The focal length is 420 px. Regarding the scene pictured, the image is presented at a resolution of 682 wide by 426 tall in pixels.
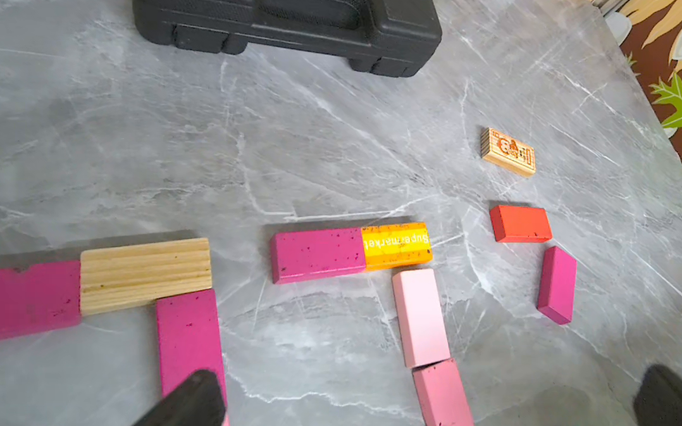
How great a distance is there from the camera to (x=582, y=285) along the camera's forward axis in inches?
15.59

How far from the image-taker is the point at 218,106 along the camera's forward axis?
32.6cm

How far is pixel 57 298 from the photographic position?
246mm

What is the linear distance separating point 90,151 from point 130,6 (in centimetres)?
11.2

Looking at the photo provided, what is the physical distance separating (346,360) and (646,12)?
0.760 m

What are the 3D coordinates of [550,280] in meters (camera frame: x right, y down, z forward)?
(0.191, 0.058, 0.367)

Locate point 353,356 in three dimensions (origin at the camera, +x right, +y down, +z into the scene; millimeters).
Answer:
(12, 87, 299)

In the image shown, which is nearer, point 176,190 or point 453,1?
point 176,190

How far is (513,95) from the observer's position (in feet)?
1.518

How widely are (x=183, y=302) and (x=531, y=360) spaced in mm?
264

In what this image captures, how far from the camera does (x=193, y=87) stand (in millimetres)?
324

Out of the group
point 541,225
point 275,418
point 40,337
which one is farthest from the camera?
point 541,225

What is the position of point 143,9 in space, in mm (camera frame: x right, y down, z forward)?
(-123, -124, 290)

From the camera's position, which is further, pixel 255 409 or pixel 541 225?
pixel 541 225

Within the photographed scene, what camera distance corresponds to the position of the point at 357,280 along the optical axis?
1.043 feet

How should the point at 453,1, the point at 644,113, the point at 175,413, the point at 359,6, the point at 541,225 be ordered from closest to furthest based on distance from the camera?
the point at 175,413, the point at 359,6, the point at 541,225, the point at 453,1, the point at 644,113

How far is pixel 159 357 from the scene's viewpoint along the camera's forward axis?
0.251 metres

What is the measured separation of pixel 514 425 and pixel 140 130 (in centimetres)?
32.7

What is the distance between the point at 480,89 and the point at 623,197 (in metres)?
0.229

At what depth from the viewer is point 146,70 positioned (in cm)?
31.6

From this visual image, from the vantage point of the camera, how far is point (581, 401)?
13.73 inches

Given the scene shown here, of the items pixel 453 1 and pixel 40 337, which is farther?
pixel 453 1

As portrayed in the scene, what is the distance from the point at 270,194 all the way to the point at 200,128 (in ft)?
0.209
